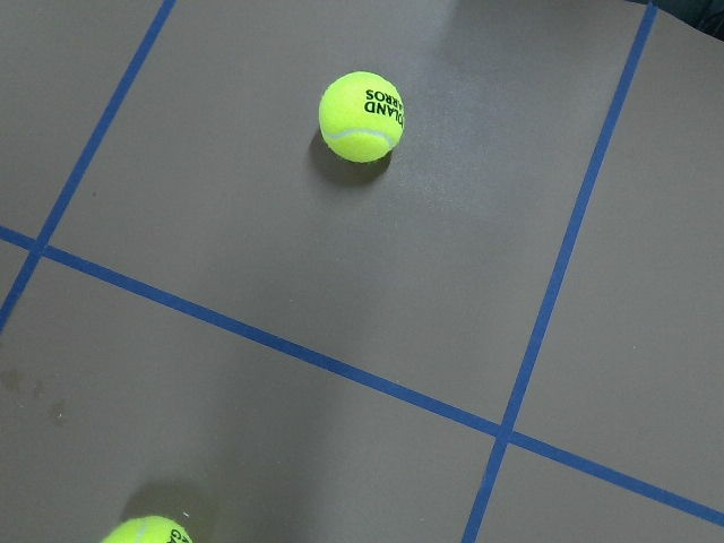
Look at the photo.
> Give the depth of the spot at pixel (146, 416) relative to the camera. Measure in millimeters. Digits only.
403
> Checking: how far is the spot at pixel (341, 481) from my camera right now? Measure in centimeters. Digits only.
40.1
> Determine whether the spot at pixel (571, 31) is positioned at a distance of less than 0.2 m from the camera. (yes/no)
No.
